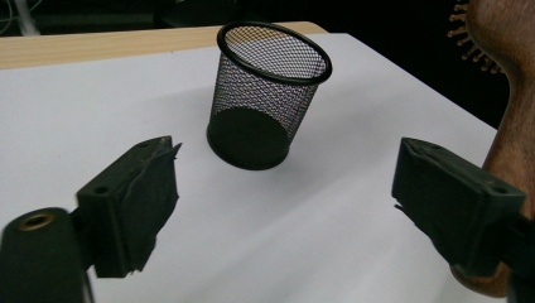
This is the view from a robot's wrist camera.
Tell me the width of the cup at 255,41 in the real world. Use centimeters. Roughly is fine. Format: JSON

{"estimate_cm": 8}

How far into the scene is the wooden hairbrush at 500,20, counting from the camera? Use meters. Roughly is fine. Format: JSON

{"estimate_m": 0.13}

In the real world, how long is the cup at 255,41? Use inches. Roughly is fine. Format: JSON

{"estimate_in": 5}

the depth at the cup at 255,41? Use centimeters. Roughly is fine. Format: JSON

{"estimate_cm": 24}

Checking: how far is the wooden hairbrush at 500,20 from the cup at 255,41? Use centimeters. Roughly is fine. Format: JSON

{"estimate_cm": 17}

